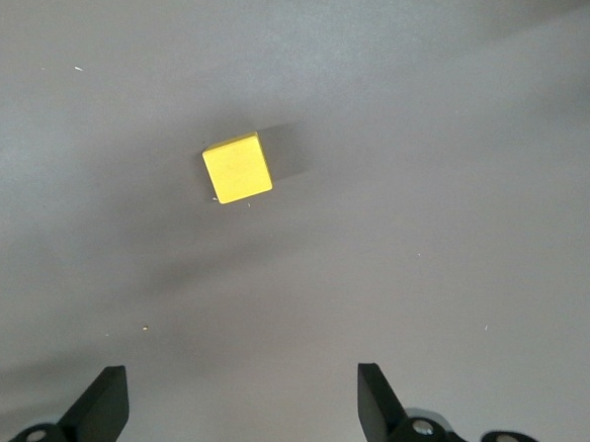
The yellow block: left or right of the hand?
left
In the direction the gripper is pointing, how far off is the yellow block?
~192 mm
